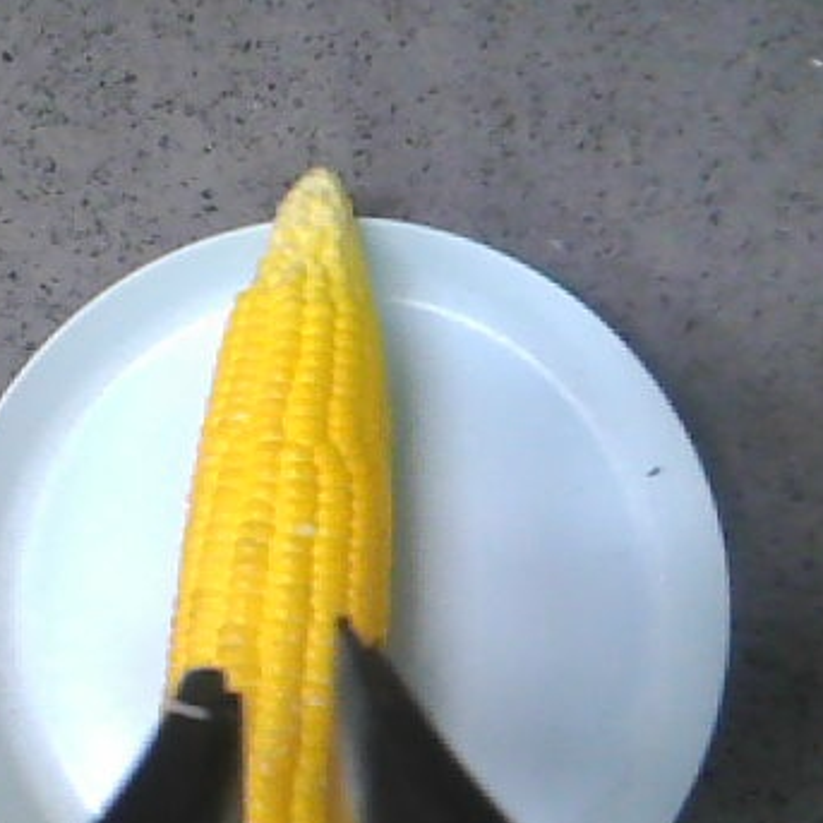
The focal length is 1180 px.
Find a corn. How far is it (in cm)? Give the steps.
Location: (289, 529)
Edge pixels: (180, 586), (386, 601)
Span in pixels = √((386 - 180)² + (601 - 586)²) = 207 px
Physical span ≈ 4.4 cm
Distance from the camera = focal length × physical span / span in pixels = 1180 × 4.4 / 207 = 25.1 cm
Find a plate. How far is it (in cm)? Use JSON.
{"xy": [560, 581], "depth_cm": 27.3}
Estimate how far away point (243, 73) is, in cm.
32.6
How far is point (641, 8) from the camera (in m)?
0.31
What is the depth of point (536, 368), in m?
0.28
